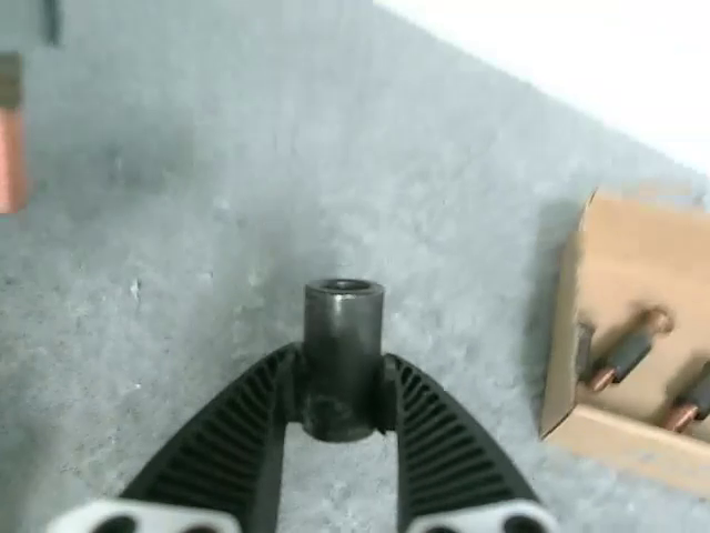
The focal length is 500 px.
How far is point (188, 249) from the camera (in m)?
0.337
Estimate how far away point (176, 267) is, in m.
0.328
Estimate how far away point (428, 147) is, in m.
0.403
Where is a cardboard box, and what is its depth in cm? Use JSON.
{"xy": [637, 255], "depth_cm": 34.4}
